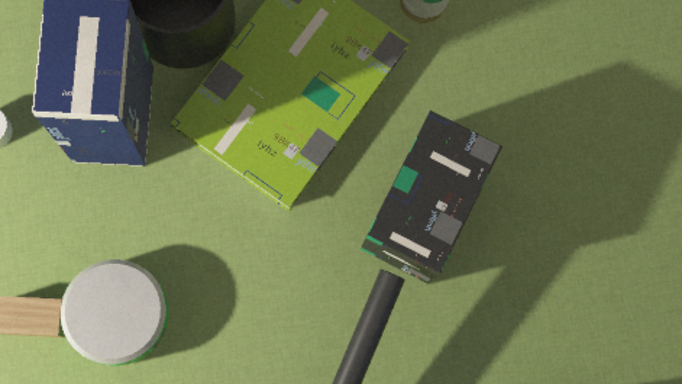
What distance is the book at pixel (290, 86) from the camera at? 103.6 centimetres.
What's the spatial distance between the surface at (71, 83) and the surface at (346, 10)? 28.3 centimetres.
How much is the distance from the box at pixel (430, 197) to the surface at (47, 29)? 32.5 centimetres.
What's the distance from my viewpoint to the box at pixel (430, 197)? 96.5 centimetres.
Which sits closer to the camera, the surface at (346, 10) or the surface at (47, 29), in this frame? The surface at (47, 29).
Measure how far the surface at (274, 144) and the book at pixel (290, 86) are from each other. 5.3 centimetres.
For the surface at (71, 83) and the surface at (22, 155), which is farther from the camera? The surface at (22, 155).
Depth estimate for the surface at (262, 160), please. 102.3 centimetres.
